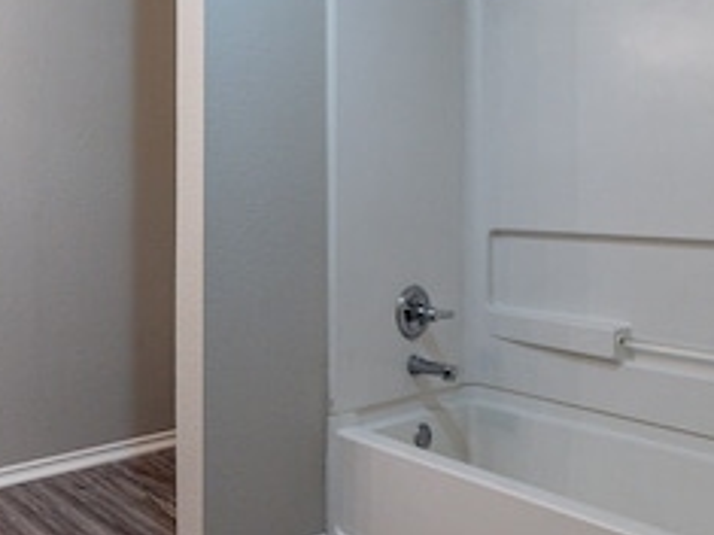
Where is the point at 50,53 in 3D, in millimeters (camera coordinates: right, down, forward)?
(-1090, -760, 2338)

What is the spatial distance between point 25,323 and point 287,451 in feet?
3.33

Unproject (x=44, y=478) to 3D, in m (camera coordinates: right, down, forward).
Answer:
(-1.12, 0.75, 2.48)

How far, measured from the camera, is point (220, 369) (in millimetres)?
1941

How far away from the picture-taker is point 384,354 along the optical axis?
7.86 feet

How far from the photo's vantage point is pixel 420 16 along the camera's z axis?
2411 mm

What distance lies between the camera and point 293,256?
2093 mm

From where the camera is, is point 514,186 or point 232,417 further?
point 514,186

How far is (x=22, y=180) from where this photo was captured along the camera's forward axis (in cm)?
232

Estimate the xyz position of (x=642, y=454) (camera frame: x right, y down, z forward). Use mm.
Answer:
(729, 495, 2457)

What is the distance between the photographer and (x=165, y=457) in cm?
282

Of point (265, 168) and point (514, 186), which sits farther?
point (514, 186)

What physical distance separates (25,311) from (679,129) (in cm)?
208

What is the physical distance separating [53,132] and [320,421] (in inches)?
52.0

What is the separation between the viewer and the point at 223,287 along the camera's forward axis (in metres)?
1.93

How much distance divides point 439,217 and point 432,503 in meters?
0.91

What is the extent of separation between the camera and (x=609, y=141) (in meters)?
2.41

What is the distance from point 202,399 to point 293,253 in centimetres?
48

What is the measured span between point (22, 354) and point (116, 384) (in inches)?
16.5

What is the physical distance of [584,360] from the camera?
2.54 m
